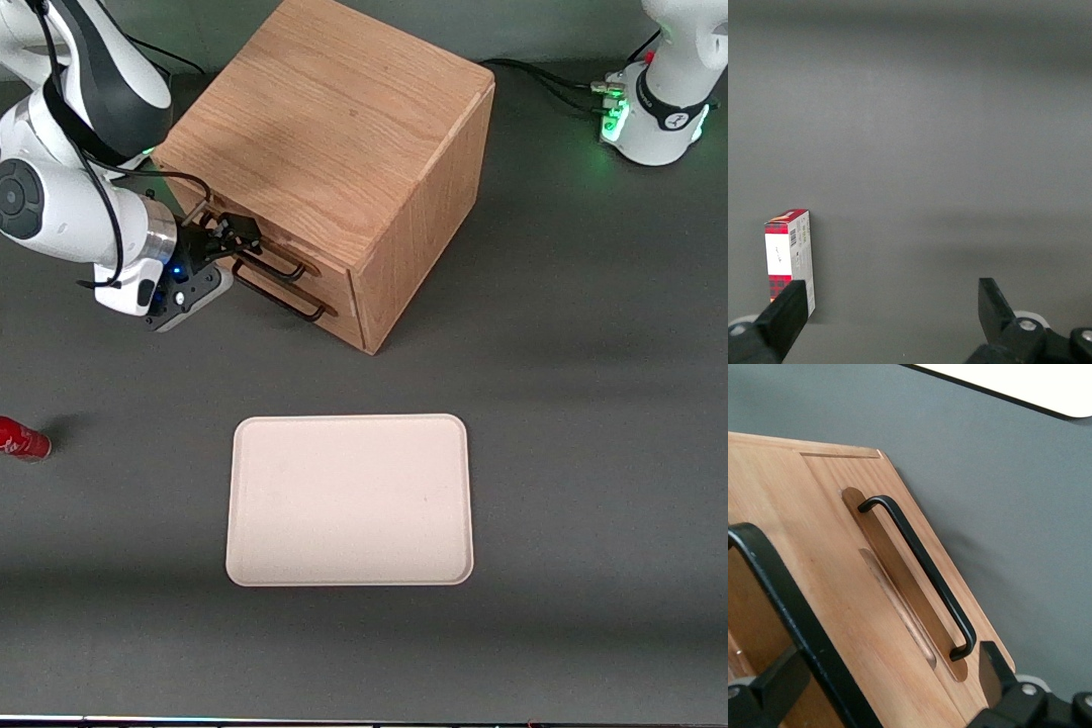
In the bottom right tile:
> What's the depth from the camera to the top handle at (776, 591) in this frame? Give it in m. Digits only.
0.119
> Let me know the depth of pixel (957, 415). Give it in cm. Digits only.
34.1
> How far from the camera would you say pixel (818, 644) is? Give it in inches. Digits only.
4.8
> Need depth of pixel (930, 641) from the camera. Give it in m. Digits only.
0.250
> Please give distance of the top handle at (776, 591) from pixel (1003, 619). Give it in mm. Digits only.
325
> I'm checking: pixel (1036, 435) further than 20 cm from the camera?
Yes
